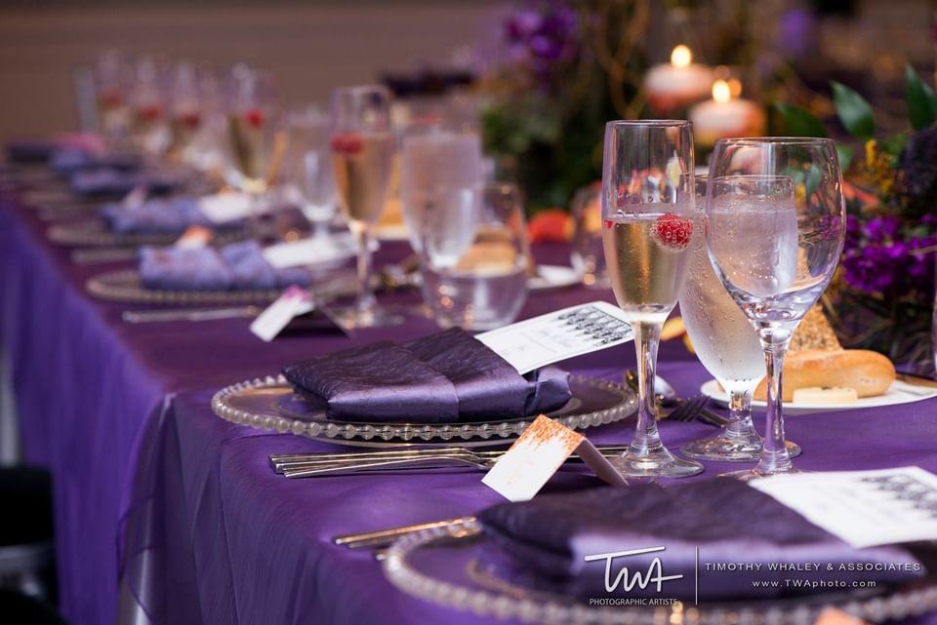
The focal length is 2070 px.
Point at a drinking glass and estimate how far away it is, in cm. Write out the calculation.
Location: (649, 257)
Opposite edges: (646, 123), (649, 474)
Apparent size = √((649 - 646)² + (474 - 123)²) = 351 px
Real size ≈ 22.7 cm
Depth = focal length × real size / apparent size = 2070 × 22.7 / 351 = 133.9 cm
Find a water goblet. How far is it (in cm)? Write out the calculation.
Location: (773, 249)
Opposite edges: (773, 474), (776, 137)
Apparent size = √((776 - 773)² + (474 - 137)²) = 337 px
Real size ≈ 20.9 cm
Depth = focal length × real size / apparent size = 2070 × 20.9 / 337 = 128.4 cm
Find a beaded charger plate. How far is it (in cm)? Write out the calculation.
Location: (314, 422)
Opposite edges: (218, 413), (636, 408)
Apparent size = √((636 - 218)² + (413 - 408)²) = 418 px
Real size ≈ 28.9 cm
Depth = focal length × real size / apparent size = 2070 × 28.9 / 418 = 143.1 cm
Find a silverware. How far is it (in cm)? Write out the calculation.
Location: (387, 456)
Opposite edges: (270, 462), (625, 448)
Apparent size = √((625 - 270)² + (462 - 448)²) = 355 px
Real size ≈ 23.4 cm
Depth = focal length × real size / apparent size = 2070 × 23.4 / 355 = 136.4 cm
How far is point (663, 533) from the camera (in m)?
1.082
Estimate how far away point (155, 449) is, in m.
1.636
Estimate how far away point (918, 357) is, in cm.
164.8
